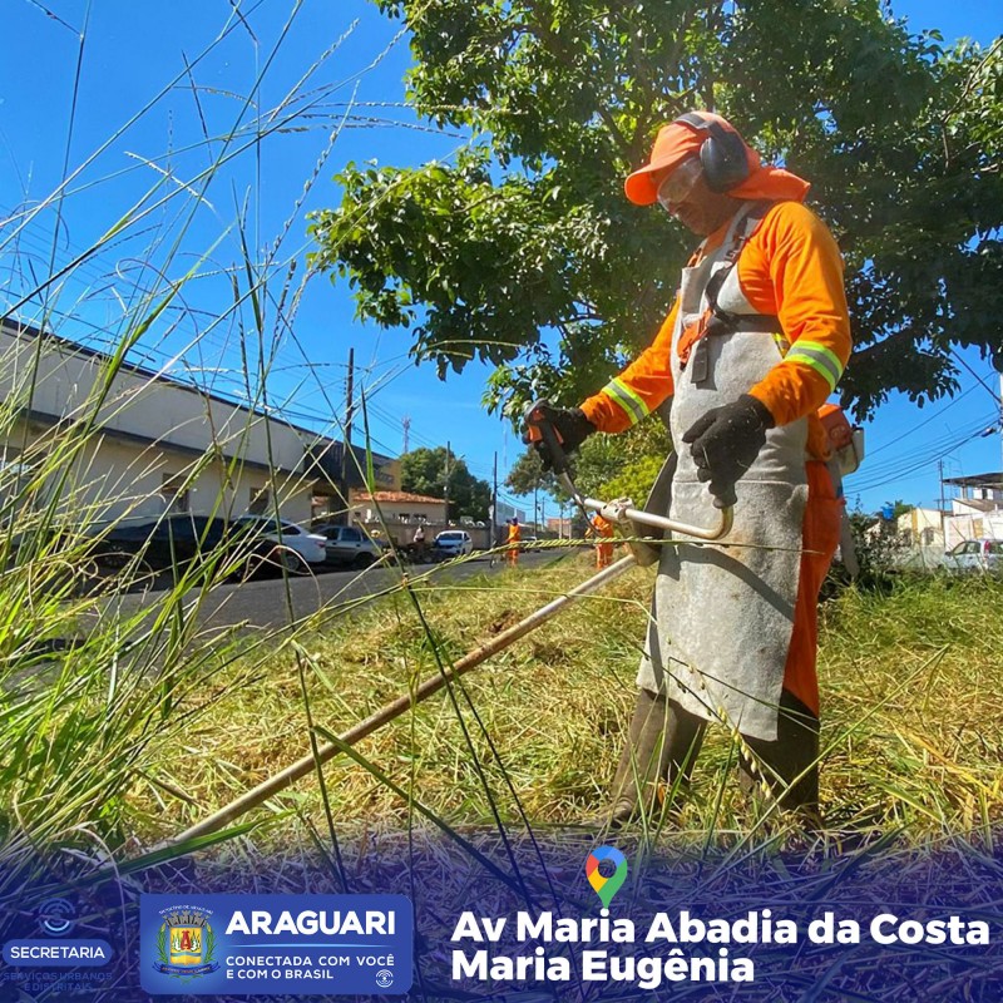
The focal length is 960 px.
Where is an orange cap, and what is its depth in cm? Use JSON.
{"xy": [688, 147], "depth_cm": 240.9}
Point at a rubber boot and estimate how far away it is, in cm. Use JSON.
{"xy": [653, 756], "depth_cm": 238.8}
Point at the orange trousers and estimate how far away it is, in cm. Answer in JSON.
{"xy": [811, 583], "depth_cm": 224.7}
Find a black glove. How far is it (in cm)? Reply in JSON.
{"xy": [729, 444], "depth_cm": 202.5}
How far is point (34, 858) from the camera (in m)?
1.650
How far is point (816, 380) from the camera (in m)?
2.080
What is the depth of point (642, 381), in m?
2.768
